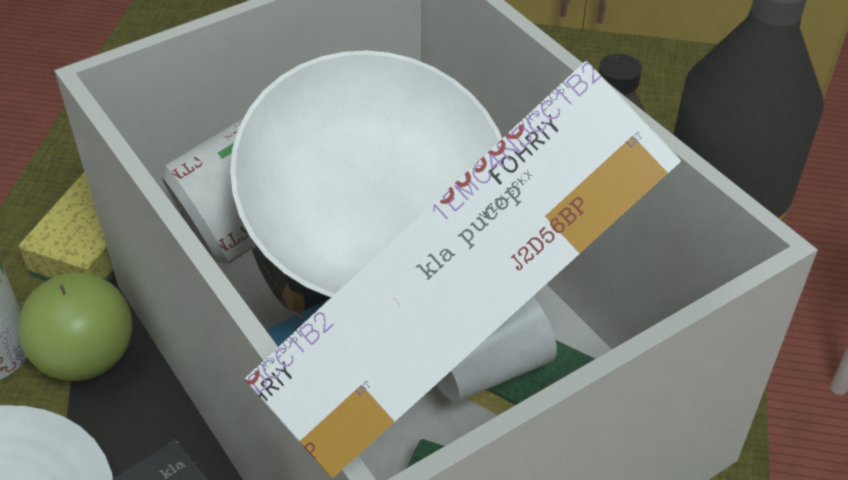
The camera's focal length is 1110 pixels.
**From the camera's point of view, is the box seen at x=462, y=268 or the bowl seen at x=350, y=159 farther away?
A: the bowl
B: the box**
A

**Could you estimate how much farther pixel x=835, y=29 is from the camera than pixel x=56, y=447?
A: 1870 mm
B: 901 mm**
B

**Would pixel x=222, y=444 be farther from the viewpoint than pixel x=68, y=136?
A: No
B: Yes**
A

